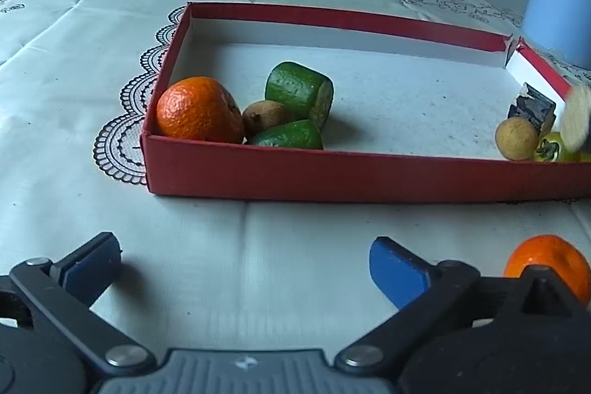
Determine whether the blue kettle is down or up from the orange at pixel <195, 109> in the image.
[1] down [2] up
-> [2] up
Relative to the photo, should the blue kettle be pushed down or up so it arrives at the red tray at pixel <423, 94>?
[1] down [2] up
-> [1] down
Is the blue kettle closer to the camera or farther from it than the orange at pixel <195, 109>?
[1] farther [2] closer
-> [1] farther
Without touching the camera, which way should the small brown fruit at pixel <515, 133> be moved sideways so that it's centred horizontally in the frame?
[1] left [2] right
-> [1] left
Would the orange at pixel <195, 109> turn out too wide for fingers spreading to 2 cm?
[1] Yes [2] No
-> [1] Yes
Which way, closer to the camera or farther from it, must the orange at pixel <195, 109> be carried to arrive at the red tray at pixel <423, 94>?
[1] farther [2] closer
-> [1] farther
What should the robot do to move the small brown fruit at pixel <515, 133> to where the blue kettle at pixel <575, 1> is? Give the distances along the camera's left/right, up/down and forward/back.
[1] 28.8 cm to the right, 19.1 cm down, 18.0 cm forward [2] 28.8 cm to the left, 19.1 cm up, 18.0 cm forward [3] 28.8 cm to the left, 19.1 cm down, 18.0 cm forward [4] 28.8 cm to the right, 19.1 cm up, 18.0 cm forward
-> [4] 28.8 cm to the right, 19.1 cm up, 18.0 cm forward
